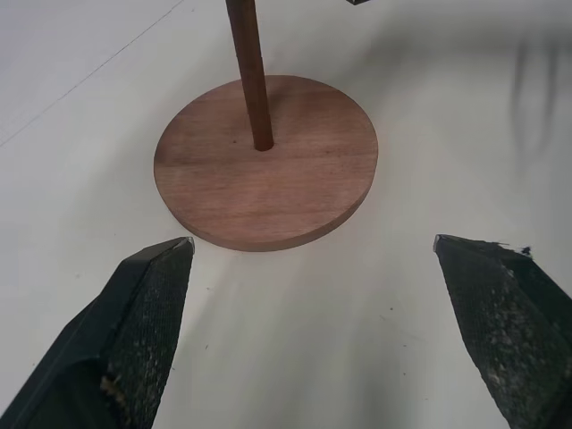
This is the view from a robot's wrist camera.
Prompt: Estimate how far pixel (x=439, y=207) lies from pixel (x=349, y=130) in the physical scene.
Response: 73 mm

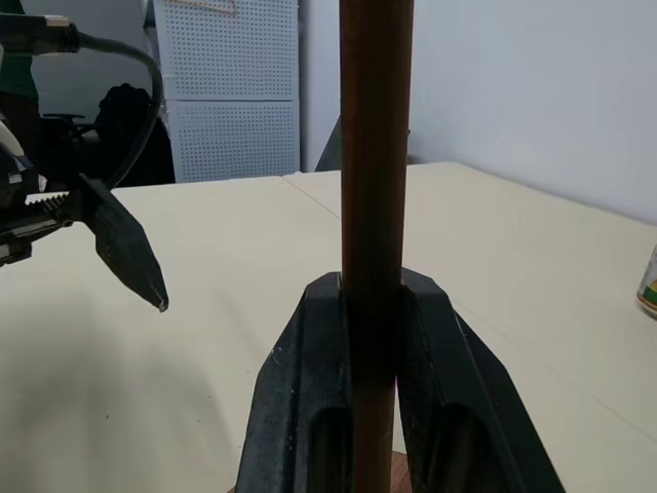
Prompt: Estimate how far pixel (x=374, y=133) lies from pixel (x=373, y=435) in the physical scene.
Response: 66 mm

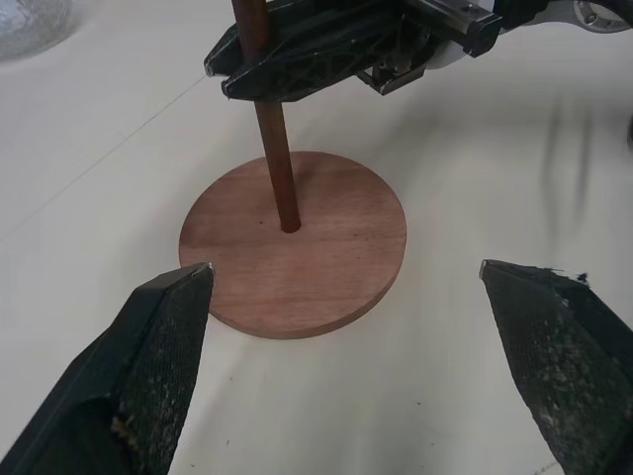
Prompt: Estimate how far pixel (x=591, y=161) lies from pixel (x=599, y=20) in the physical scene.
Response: 103 mm

